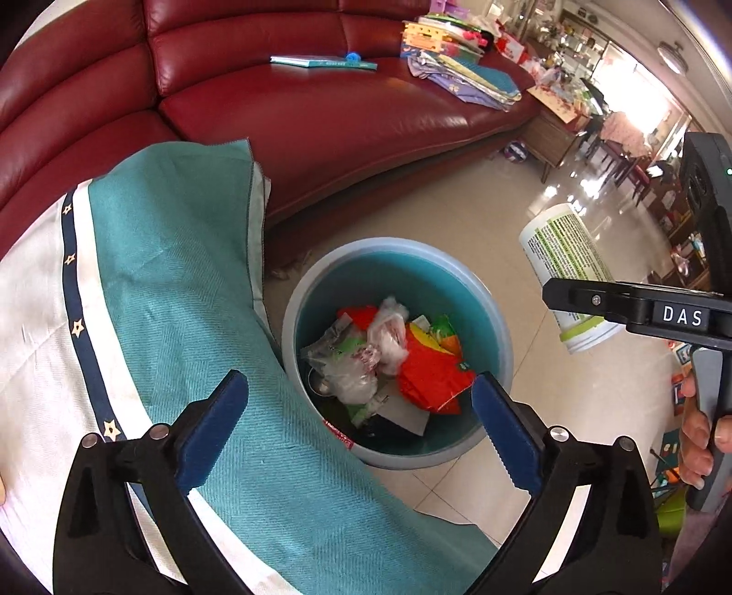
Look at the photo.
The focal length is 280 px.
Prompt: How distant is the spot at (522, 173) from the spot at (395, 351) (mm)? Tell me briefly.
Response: The Euclidean distance from the spot at (395, 351) to the spot at (522, 173) measures 1731 millimeters.

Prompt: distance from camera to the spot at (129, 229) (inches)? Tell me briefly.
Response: Looking through the camera, the spot at (129, 229) is about 7.4 inches away.

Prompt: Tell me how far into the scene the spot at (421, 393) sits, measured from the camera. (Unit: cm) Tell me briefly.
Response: Relative to the camera, the spot at (421, 393) sits at a depth of 28.1 centimeters.

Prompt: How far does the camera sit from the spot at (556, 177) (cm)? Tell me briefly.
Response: The spot at (556, 177) is at a depth of 158.8 centimeters.

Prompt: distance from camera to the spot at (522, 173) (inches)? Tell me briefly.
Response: The range from the camera to the spot at (522, 173) is 56.3 inches.

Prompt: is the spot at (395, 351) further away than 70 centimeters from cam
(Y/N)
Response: N

